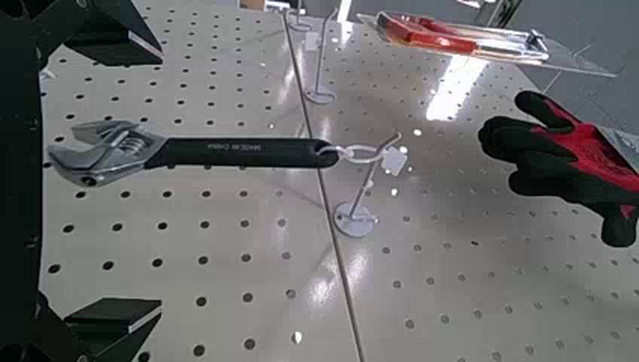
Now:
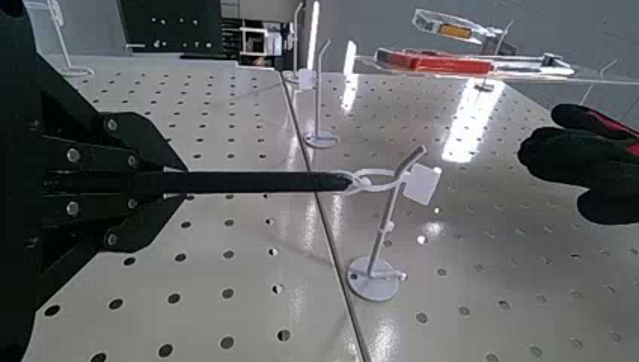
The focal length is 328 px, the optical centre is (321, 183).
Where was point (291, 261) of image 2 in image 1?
[292, 202]
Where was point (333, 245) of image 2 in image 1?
[325, 192]
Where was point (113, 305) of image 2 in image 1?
[161, 226]
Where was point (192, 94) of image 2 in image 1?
[200, 35]
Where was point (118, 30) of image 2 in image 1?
out of view
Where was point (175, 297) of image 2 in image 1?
[206, 224]
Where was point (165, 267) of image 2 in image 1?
[194, 201]
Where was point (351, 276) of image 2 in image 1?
[337, 217]
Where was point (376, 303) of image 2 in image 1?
[354, 238]
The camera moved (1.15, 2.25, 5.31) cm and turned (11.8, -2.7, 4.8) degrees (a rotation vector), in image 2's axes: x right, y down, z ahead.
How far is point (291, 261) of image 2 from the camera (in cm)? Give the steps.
In image 1: (292, 202)
Lens distortion: small
Corrected for the turn = (292, 202) rotated by (-11.8, 2.7, -4.8) degrees = (311, 273)
Shift in x = 311 − 291 = 20 px
Pixels from centre = 311 − 321 = -10 px
Depth = (focal length × move right − pixels from centre × move ahead) / shift = (328 × 1.15 − (-10) × 5.31) / 20 = (377.2 − (-53.1)) / 20 = 430.3 / 20 = 21.5 cm
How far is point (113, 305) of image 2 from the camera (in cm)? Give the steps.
In image 1: (161, 226)
Lens distortion: small
Corrected for the turn = (161, 226) rotated by (-11.8, 2.7, -4.8) degrees = (179, 309)
Shift in x = 179 − 113 = 66 px
Pixels from centre = 179 − 321 = -142 px
Depth = (focal length × move right − pixels from centre × move ahead) / shift = (328 × 1.15 − (-142) × 5.31) / 66 = (377.2 − (-754.02)) / 66 = 1131.22 / 66 = 17.1 cm
